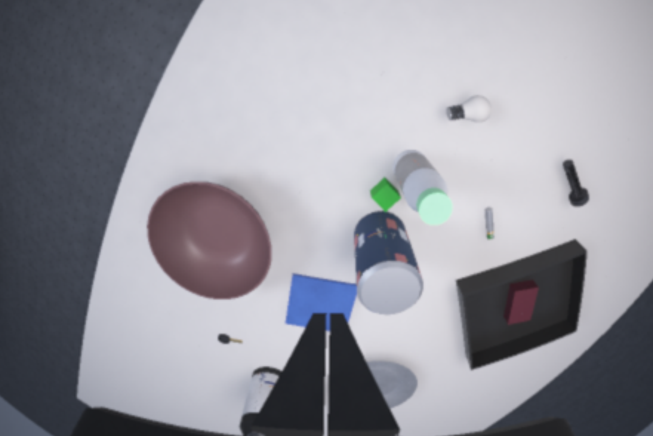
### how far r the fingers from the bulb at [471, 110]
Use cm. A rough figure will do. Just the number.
30

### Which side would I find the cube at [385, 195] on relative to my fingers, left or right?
right

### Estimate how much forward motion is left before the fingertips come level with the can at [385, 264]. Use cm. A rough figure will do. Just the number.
16

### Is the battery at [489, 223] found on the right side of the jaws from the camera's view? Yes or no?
Yes.

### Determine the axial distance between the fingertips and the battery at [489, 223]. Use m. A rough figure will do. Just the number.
0.27

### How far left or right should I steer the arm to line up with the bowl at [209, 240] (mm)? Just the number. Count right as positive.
-164

